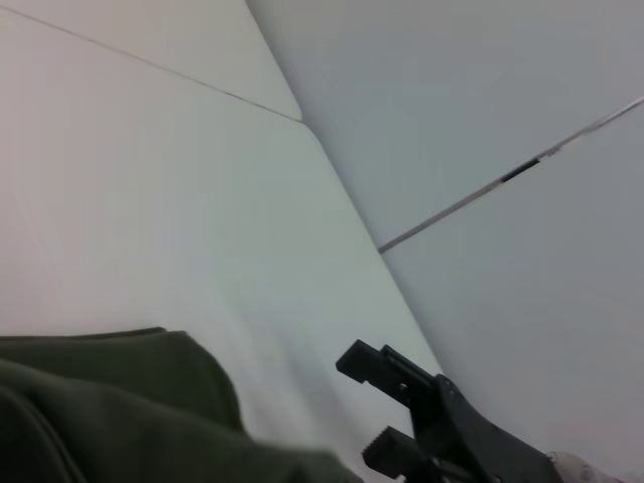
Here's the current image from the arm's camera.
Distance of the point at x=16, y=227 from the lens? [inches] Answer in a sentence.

The point at x=16, y=227 sits 11.1 in from the camera.

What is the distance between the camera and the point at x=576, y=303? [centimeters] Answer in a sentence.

Along the camera's viewing axis, the point at x=576, y=303 is 61.9 cm out.

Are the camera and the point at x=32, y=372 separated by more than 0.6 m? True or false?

False

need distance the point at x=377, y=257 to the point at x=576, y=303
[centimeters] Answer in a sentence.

In the real scene, the point at x=377, y=257 and the point at x=576, y=303 are separated by 20.7 cm, point to point.

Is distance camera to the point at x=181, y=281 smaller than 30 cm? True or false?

False

